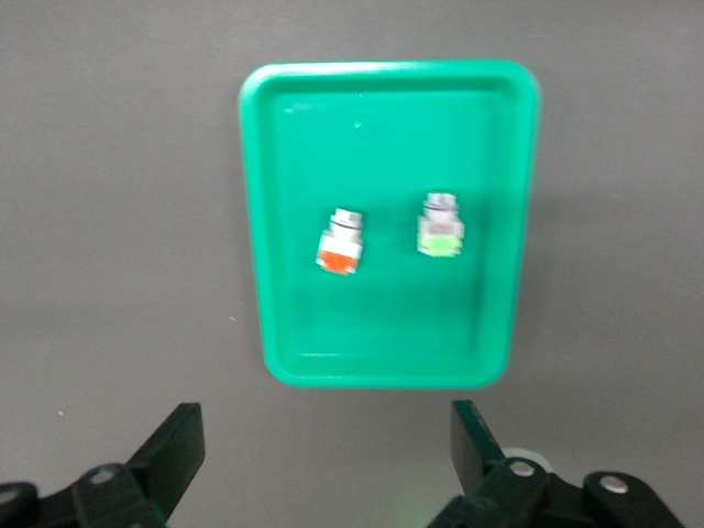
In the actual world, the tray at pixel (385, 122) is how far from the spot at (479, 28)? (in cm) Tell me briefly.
Going straight from the tray at pixel (385, 122) to the spot at (479, 28) covers 11.4 cm.
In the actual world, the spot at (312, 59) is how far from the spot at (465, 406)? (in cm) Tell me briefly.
Going straight from the spot at (312, 59) to the spot at (465, 406) covers 34.9 cm.
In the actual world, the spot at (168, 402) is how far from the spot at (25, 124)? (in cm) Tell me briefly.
Going straight from the spot at (168, 402) to the spot at (25, 124) covers 33.9 cm.
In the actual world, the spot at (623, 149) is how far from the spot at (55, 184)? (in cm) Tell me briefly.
Going straight from the spot at (623, 149) to the spot at (55, 184) covers 56.8 cm.
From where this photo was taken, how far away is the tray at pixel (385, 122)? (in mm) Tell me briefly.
The tray at pixel (385, 122) has a depth from the camera of 404 mm.
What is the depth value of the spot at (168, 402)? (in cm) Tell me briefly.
The estimated depth of the spot at (168, 402) from the camera is 52.6 cm.
